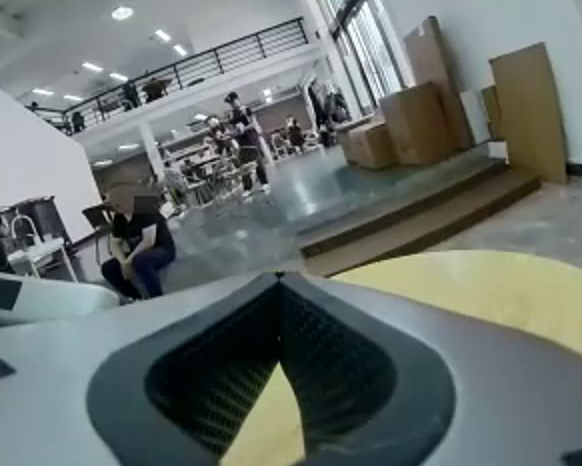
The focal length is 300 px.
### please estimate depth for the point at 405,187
2.28 m.

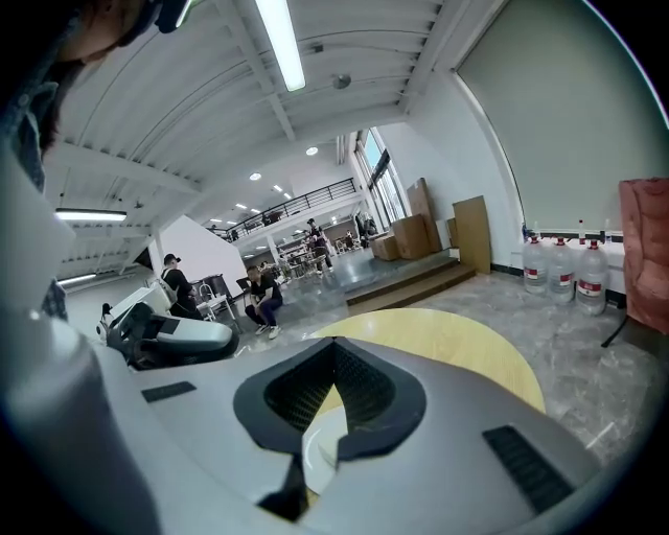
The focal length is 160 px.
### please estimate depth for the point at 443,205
2.07 m.

